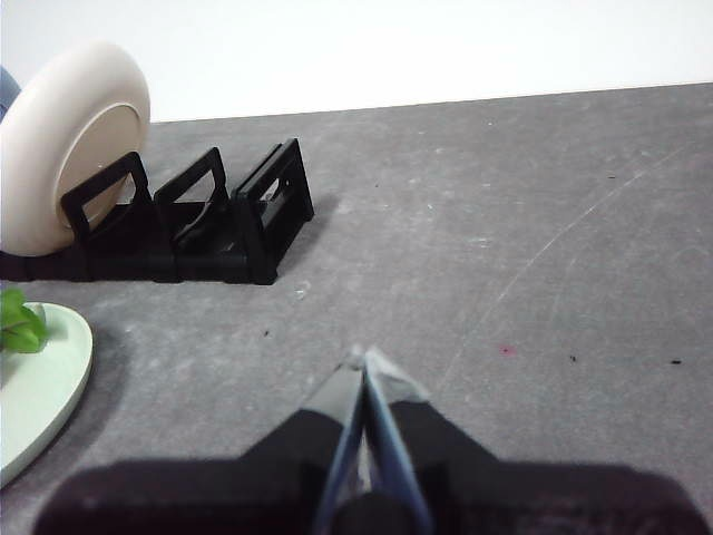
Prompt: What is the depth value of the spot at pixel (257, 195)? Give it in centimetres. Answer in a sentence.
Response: The spot at pixel (257, 195) is at a depth of 37.6 cm.

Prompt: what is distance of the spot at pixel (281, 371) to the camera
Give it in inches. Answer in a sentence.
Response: The estimated depth of the spot at pixel (281, 371) from the camera is 12.4 in.

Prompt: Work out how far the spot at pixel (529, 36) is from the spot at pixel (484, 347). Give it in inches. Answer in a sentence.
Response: The real-world distance between the spot at pixel (529, 36) and the spot at pixel (484, 347) is approximately 20.6 in.

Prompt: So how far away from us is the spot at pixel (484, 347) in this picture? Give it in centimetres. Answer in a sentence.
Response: The depth of the spot at pixel (484, 347) is 30.7 cm.

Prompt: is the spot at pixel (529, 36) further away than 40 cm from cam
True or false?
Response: true

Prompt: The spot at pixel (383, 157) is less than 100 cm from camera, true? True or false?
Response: true

